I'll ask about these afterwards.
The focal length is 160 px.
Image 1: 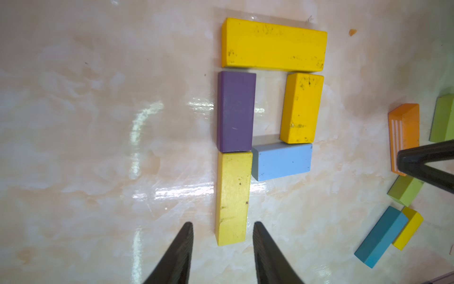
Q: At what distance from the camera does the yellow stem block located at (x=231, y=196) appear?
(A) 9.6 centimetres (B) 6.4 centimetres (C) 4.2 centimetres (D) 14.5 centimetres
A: (D) 14.5 centimetres
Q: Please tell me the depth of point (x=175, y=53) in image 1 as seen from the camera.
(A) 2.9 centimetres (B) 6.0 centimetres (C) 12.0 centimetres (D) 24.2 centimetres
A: (C) 12.0 centimetres
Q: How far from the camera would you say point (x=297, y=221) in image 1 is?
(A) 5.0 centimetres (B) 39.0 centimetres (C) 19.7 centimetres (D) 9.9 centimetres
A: (C) 19.7 centimetres
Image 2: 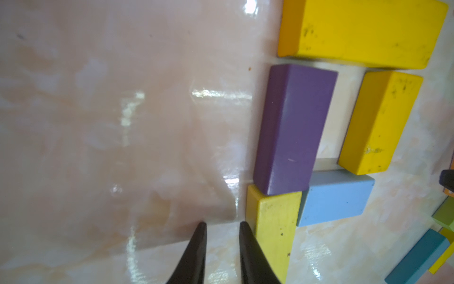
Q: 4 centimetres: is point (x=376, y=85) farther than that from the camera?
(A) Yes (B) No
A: (A) Yes
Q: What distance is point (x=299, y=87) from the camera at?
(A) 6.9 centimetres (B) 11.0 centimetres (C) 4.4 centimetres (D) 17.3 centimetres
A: (A) 6.9 centimetres
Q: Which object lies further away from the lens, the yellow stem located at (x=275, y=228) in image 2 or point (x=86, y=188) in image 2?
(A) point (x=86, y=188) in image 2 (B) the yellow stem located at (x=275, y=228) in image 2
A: (B) the yellow stem located at (x=275, y=228) in image 2
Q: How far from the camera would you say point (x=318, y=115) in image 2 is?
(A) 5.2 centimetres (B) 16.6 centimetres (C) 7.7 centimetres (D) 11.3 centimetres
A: (C) 7.7 centimetres
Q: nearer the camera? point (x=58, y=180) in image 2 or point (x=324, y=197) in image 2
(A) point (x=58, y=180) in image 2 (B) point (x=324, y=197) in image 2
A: (A) point (x=58, y=180) in image 2
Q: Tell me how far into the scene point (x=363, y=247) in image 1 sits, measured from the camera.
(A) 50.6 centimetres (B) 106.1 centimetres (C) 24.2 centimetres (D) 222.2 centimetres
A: (C) 24.2 centimetres
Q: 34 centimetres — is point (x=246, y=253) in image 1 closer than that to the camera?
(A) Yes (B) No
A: (A) Yes
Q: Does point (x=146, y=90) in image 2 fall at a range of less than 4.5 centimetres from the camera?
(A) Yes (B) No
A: (B) No
